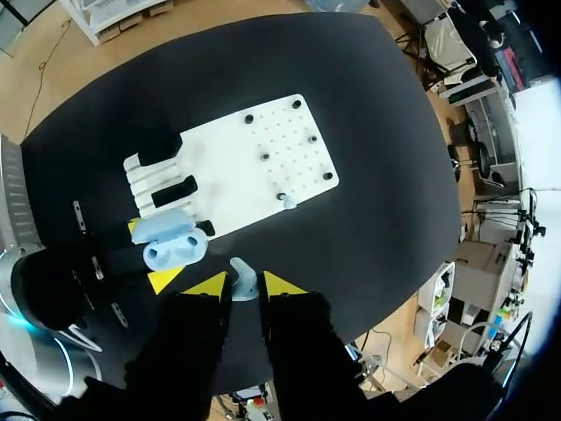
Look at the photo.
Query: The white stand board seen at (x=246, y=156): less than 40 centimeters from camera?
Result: Yes
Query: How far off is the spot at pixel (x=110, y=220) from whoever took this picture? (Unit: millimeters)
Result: 244 millimeters
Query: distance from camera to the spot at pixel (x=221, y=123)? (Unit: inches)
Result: 10.8 inches
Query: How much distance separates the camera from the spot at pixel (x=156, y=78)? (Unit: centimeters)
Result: 24.6 centimeters
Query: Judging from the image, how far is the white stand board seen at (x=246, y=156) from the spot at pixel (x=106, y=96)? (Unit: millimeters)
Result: 271 millimeters
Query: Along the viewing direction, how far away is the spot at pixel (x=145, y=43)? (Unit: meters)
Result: 0.809 meters
